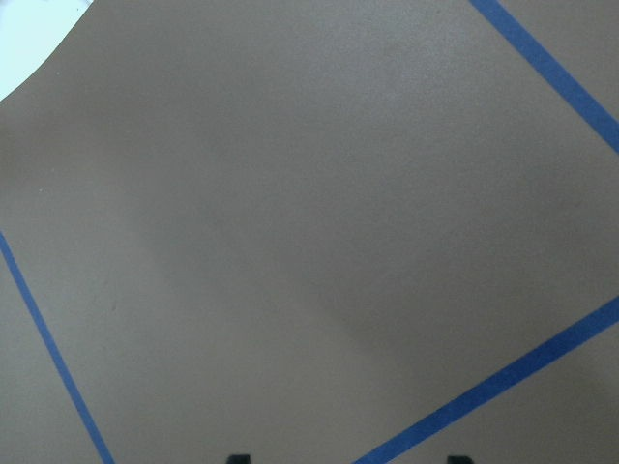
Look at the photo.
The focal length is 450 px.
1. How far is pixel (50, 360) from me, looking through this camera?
approximately 37.0cm
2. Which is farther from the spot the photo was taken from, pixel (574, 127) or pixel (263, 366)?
pixel (263, 366)
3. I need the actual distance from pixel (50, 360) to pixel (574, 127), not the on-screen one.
approximately 41.3cm
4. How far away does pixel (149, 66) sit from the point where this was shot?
approximately 34.1cm
